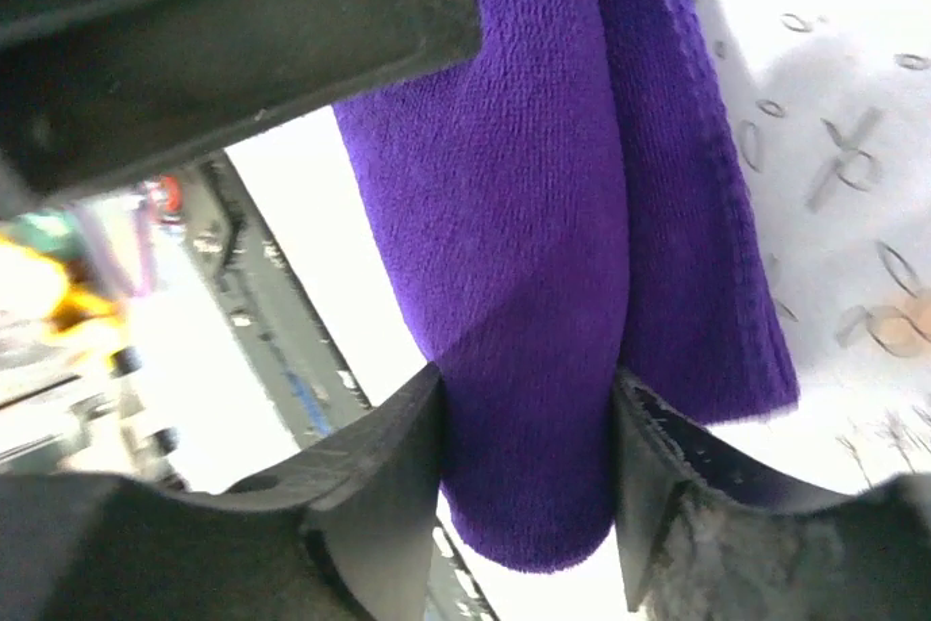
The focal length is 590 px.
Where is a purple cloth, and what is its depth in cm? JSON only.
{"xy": [488, 144], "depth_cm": 11.5}
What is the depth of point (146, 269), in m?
0.489
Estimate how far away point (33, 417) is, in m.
1.885
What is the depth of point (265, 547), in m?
0.050
